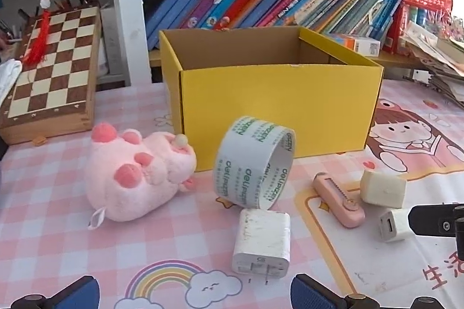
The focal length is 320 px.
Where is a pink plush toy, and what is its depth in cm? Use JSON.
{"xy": [134, 174], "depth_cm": 24.8}
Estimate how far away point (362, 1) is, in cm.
56.1
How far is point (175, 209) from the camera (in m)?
0.31
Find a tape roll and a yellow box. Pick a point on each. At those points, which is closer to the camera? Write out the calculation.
Tape roll: at (253, 164), depth ≈ 24.9 cm
Yellow box: at (291, 77), depth ≈ 29.0 cm
Compare the depths: 24.9 < 29.0
Answer: tape roll
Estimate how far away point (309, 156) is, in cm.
36.8
